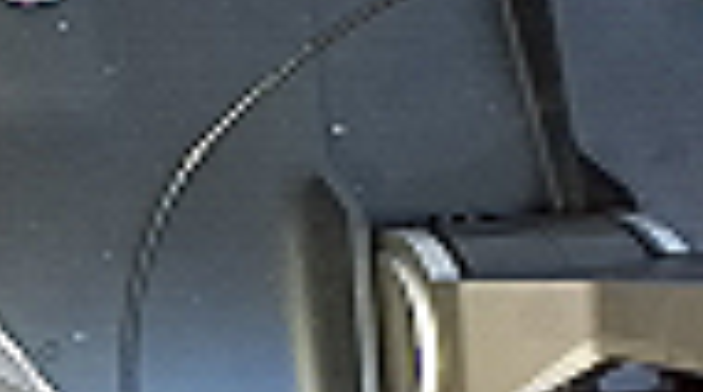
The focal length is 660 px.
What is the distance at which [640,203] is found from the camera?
529 millimetres

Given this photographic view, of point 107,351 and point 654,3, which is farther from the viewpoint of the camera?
point 654,3

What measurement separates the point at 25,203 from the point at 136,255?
69 mm

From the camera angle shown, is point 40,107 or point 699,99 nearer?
point 40,107

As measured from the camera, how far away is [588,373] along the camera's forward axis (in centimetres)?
28.3

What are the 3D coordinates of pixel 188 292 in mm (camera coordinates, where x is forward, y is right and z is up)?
(388, -98, -58)

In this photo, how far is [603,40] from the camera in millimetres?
553

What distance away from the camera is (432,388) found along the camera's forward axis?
34.1 centimetres

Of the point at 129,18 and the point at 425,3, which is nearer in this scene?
the point at 129,18

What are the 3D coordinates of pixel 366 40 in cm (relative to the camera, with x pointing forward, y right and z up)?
(51.6, 1.0, 11.4)

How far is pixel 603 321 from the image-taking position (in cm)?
26.0

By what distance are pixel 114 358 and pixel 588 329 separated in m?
0.252

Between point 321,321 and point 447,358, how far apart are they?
0.307 feet

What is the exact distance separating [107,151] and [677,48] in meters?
0.456

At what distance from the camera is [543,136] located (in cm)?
53.8

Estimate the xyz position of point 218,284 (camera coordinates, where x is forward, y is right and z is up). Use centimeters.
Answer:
(39.5, -8.1, -5.4)

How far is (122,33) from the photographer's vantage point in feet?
1.349

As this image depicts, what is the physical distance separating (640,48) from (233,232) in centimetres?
36.5

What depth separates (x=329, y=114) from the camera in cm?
48.3

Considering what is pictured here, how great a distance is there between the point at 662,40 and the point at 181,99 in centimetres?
39.1

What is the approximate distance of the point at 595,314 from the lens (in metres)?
0.262
